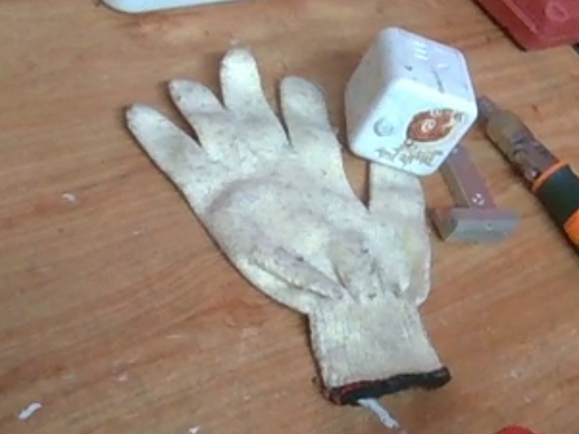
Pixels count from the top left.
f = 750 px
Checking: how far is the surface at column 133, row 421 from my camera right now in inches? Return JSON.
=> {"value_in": 11.8}
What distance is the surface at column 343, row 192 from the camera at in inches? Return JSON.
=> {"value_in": 16.8}
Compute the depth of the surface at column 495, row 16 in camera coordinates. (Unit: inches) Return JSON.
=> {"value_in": 24.1}
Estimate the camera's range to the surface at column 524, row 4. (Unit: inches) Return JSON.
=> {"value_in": 23.4}
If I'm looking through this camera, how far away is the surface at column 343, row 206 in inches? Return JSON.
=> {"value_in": 16.3}
